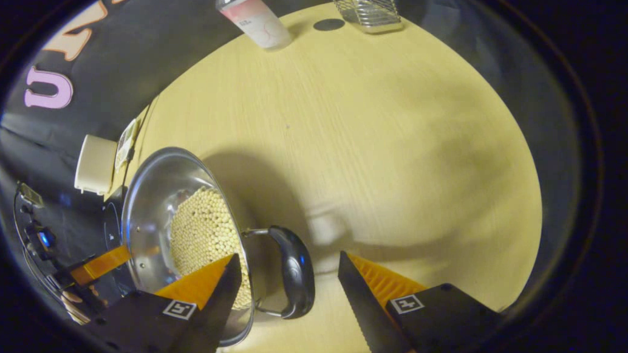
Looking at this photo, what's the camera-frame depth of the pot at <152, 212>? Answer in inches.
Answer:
9.0 in
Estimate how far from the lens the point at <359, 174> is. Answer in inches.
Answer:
7.3 in
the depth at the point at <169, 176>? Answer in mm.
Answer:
218 mm
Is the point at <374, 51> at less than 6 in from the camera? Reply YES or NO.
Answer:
NO
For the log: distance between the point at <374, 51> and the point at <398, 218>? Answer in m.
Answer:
0.238 m
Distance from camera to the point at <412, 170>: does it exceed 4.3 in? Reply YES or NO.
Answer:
YES
